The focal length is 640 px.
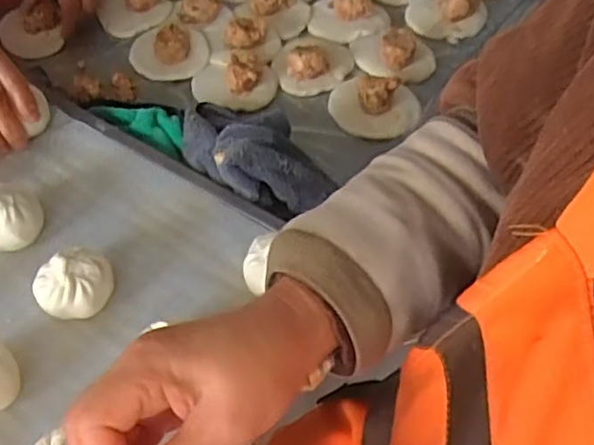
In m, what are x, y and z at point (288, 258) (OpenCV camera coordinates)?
(-0.005, 0.017, 0.312)

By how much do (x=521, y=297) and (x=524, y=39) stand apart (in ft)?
0.48

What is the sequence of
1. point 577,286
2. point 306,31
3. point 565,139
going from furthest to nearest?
point 306,31
point 565,139
point 577,286

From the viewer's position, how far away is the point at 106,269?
45.5 cm

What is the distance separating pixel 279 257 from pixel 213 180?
25.4 cm

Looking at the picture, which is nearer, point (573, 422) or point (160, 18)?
point (573, 422)

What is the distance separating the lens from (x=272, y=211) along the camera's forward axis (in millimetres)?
548

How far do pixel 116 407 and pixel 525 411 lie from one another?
5.83 inches

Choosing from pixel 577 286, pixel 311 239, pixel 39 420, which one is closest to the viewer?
pixel 577 286

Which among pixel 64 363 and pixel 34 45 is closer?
pixel 64 363

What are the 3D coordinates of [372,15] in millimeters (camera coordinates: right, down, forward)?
(82, -237, 766)

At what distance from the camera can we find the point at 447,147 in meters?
0.35

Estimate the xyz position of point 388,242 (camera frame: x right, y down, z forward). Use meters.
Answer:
(0.041, 0.010, 0.312)

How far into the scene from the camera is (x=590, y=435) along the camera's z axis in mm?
184

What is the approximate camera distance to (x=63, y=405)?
1.384 feet

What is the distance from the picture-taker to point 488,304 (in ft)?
0.82

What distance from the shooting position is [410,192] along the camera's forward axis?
1.091ft

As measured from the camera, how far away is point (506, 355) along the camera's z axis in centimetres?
22.9

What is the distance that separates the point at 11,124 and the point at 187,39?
0.757ft

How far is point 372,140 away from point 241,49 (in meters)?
0.18

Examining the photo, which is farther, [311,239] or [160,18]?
[160,18]

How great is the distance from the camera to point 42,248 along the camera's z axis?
1.637 ft

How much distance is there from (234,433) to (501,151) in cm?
18.5
